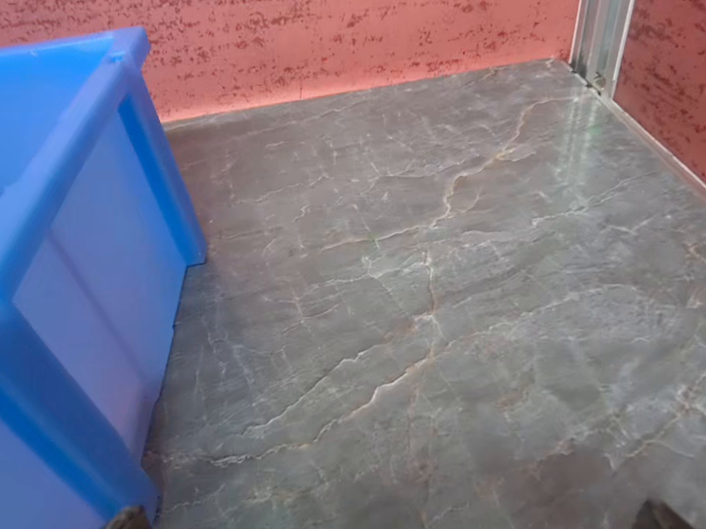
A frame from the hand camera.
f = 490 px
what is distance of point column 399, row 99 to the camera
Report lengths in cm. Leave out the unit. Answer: 39.8
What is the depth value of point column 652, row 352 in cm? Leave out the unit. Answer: 21.0
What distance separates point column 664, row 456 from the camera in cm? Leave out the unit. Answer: 18.0
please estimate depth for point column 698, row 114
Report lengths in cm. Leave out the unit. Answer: 35.4
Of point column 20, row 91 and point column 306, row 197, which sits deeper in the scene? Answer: point column 306, row 197
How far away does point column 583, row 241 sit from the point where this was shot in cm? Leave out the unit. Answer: 26.3
